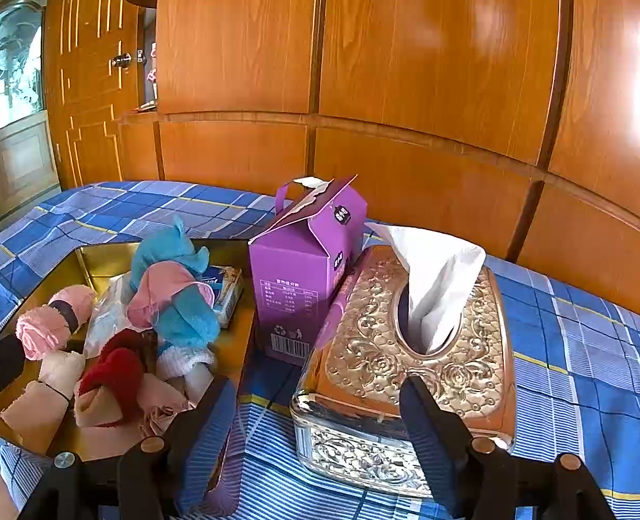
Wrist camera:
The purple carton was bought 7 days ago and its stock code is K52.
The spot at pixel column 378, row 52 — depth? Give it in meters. 0.41 metres.
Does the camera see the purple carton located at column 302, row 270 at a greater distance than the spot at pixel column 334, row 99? No.
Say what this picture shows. A robot gripper reaches over a blue checked cloth holding a tray of rolled-up fabric items, a purple carton and an ornate tissue box.
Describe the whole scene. A surface covered with a blue checked cloth holds a gold-coloured tray of bundled fabric items, a purple carton and an ornate tissue box with a tissue sticking out. Glossy brown wooden panels run behind it, with a carved wooden door at the upper left. Dark gripper jaws reach in from the bottom edge.
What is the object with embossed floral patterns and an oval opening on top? It is a decorative tissue box.
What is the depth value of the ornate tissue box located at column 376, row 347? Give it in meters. 0.16 metres.
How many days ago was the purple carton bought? The purple carton was bought 7 days ago.
